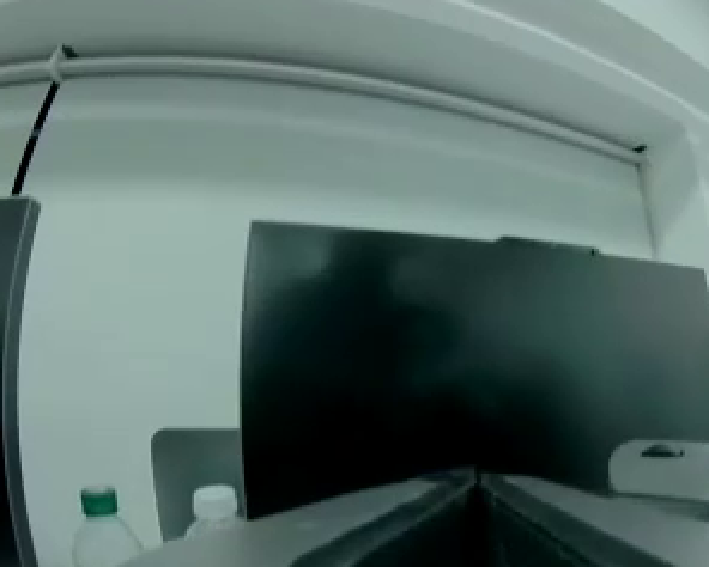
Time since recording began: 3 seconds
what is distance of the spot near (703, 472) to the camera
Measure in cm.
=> approx. 8.2 centimeters
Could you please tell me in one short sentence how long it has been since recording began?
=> It has been 3 seconds since recording began.
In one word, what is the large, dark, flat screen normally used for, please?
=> Viewing
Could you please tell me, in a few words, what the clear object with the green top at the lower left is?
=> A plastic bottle
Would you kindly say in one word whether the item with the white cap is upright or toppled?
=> Upright
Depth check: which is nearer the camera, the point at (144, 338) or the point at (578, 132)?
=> the point at (144, 338)
